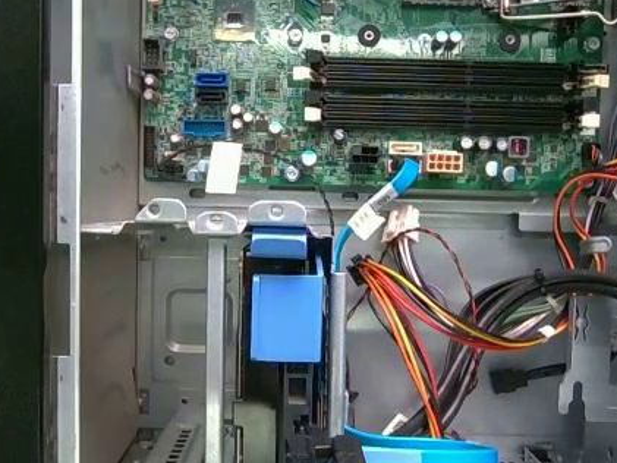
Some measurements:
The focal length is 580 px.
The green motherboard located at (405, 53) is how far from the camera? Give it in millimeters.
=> 308 millimeters
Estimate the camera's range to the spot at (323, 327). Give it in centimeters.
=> 18 centimeters
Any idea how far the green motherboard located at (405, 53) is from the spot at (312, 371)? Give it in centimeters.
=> 20 centimeters
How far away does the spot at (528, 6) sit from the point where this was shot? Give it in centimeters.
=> 31 centimeters
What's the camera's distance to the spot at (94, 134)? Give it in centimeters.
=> 24 centimeters
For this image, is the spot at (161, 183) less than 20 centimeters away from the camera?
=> nope
